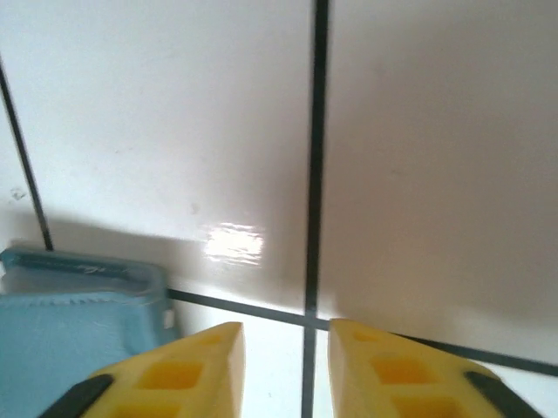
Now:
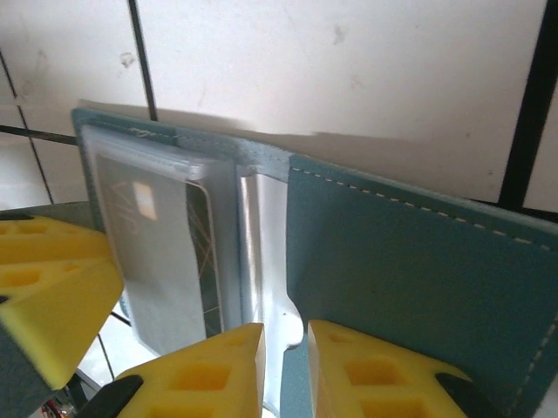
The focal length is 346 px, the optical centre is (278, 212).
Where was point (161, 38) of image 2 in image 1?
[52, 185]
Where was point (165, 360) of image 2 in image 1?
on the gripper
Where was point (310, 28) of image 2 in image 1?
[174, 201]
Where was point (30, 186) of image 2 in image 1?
out of view
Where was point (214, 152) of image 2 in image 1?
[106, 277]
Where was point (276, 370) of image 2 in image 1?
out of view
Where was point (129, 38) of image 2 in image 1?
[20, 179]
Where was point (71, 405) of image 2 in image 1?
out of view
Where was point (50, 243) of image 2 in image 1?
out of view
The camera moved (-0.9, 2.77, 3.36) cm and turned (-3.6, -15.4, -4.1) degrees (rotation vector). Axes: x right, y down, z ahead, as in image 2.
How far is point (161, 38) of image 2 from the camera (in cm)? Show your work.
Same point in image 1: (52, 185)
Lens distortion: small
With the camera's turn undone = (52, 185) rotated by (3.6, 15.4, 4.1) degrees = (169, 156)
Disparity in y = 156 - 38 = 118 px
Pixels from centre = 156 - 212 = -56 px
Depth = (focal length * move down - pixels from centre * move ahead) / disparity = (346 * 2.77 - (-56) * 3.36) / 118 = (958.42 - (-188.16)) / 118 = 1146.58 / 118 = 9.7 cm
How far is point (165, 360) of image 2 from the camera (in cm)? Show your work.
Same point in image 1: it moves with the camera, so can't triangulate
Estimated depth ~ 7.0 cm
